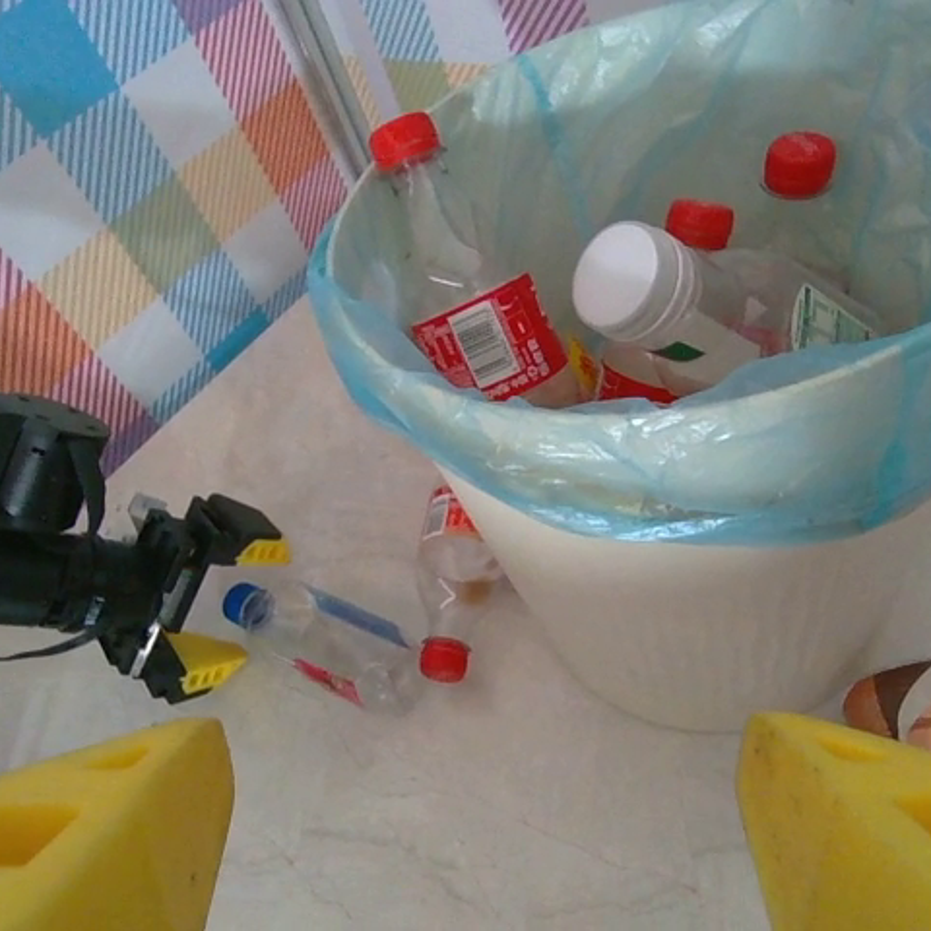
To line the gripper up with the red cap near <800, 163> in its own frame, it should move 14.7 cm right and 4.5 cm up.
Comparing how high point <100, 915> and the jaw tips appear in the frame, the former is lower.
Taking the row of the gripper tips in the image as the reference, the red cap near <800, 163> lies above it.
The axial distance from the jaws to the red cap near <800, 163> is 30.4 cm.
